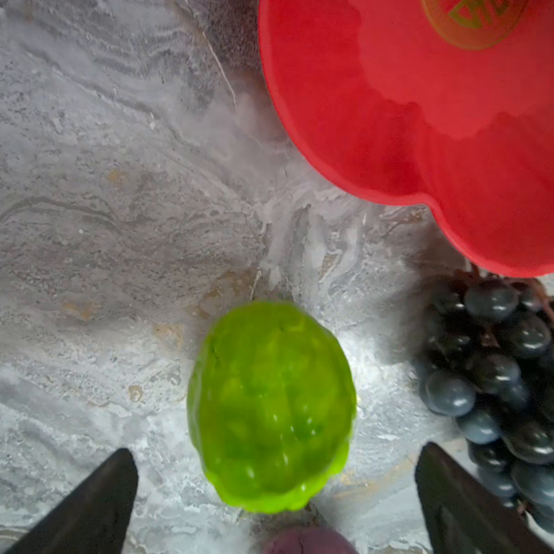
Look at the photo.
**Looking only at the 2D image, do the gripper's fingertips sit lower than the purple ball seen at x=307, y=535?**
No.

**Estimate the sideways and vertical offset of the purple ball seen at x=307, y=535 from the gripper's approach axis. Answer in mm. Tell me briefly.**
Move the gripper 18 mm right and 103 mm down.

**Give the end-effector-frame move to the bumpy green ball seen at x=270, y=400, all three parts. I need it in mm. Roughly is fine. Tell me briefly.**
It's 1 mm left, 12 mm up and 12 mm forward.

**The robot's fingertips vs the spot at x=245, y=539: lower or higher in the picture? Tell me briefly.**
The robot's fingertips are higher in the picture.

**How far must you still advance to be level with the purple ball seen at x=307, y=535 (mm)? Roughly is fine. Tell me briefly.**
Roughly 33 mm.

